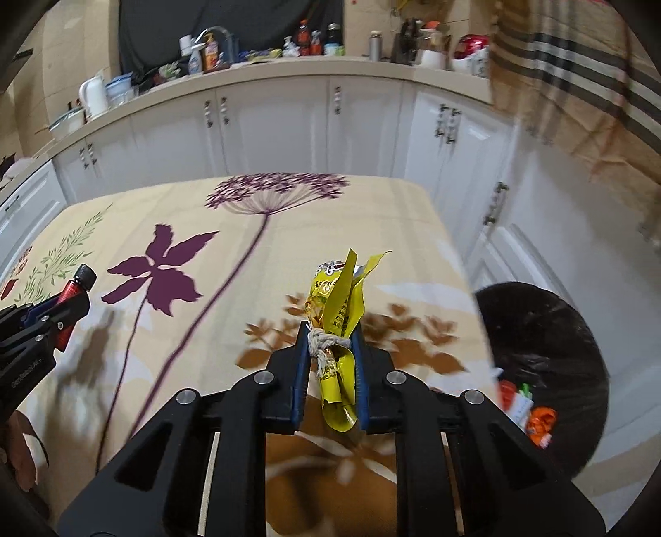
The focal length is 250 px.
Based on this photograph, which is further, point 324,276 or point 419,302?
point 419,302

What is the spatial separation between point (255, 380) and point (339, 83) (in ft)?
3.29

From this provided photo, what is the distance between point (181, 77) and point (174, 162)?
27.64 inches

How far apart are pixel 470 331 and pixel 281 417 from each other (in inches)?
5.43

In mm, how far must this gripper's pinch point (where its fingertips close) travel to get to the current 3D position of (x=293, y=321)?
40

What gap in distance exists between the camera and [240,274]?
0.19 meters

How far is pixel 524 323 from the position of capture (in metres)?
0.29

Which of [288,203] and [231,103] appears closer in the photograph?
[288,203]

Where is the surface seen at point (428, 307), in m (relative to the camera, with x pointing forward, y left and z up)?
(0.165, -0.066, -0.029)

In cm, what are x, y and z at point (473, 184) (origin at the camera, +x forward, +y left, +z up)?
(58.4, -37.9, 22.1)

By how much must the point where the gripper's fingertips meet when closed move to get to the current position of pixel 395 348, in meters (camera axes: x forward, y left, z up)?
(0.016, -0.037, -0.013)

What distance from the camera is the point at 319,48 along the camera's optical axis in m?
1.06

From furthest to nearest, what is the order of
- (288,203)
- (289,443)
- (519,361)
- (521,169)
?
(521,169), (519,361), (288,203), (289,443)

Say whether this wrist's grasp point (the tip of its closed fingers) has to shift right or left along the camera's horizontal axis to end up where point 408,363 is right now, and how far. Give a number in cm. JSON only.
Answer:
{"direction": "right", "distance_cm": 4.4}

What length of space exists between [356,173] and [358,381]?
3.579 feet

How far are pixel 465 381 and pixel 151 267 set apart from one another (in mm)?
266

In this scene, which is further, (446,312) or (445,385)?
(446,312)

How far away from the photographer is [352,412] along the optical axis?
87 millimetres

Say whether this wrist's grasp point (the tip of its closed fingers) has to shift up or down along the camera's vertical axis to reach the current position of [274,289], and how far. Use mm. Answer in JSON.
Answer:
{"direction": "up", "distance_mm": 20}

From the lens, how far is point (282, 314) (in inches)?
6.46

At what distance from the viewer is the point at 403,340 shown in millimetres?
148

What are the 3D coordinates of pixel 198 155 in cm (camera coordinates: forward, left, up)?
(90.2, 56.5, 47.1)

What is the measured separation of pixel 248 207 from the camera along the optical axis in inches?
10.14

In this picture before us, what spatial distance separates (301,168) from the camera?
1.03m

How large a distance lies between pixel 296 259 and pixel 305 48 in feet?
4.88

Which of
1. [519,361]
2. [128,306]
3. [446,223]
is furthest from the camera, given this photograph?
[446,223]

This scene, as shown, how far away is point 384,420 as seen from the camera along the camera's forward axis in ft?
0.20
